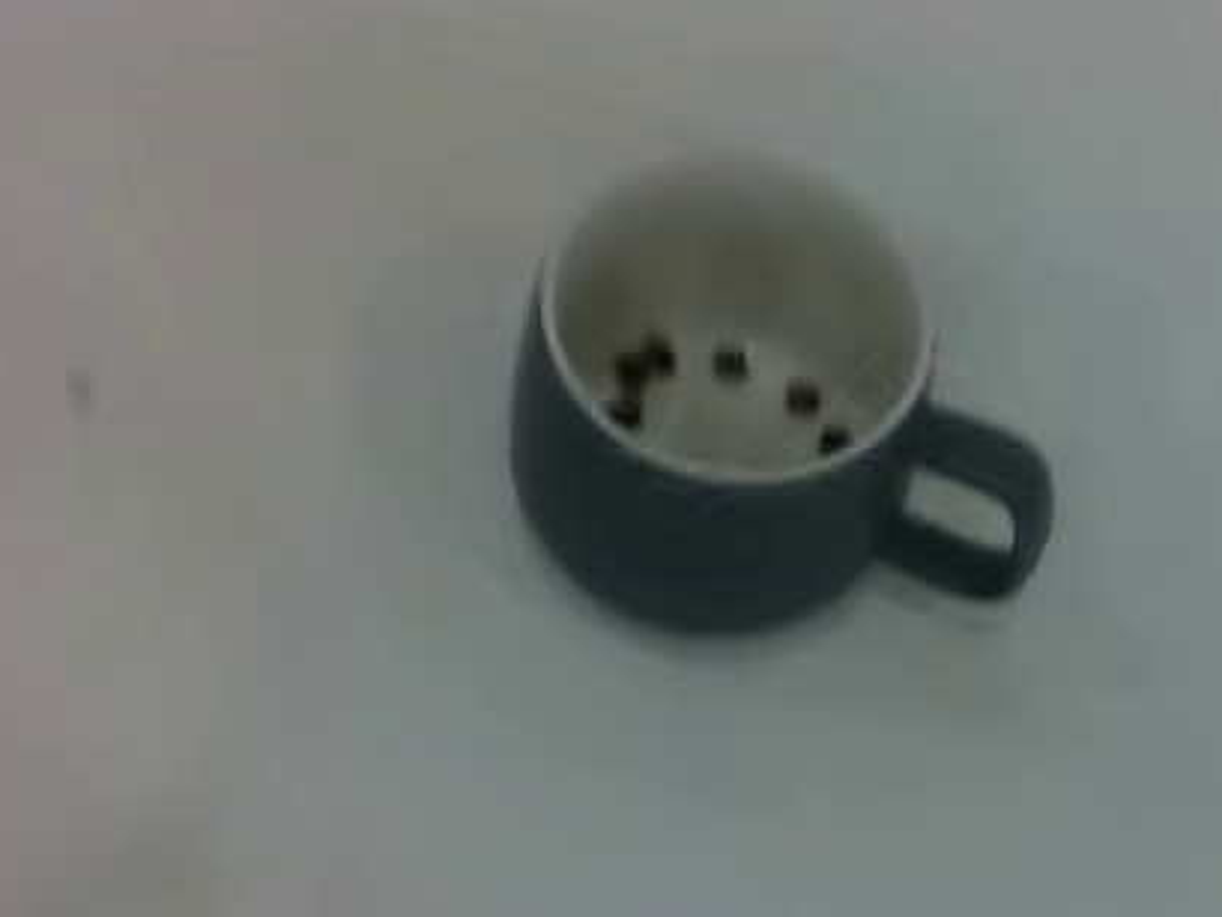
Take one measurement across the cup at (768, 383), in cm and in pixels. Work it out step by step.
Physical span ≈ 10.4 cm
Endpoints: (739, 172), (801, 616)
Apparent span = √((801 - 739)² + (616 - 172)²) = 448 px
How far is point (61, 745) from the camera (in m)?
0.414
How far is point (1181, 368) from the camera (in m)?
0.494
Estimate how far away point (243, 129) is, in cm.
47.7
